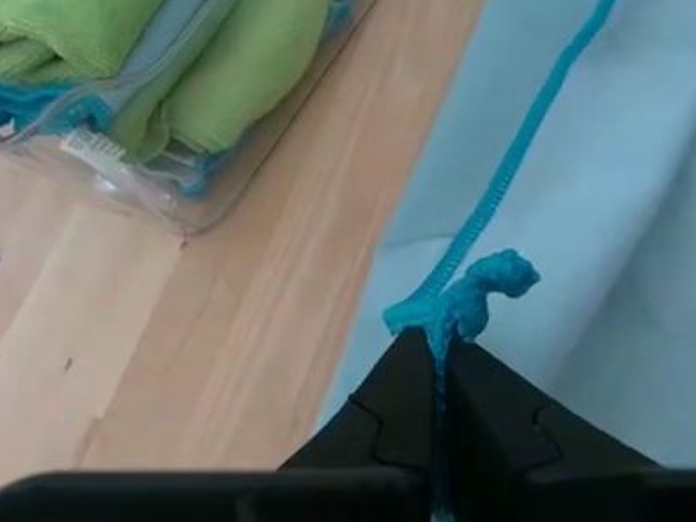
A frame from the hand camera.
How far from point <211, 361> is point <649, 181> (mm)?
approximately 196 mm
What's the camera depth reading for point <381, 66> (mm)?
approximately 286 mm
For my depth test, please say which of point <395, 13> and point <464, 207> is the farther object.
point <395, 13>
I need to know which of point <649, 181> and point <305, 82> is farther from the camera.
point <305, 82>
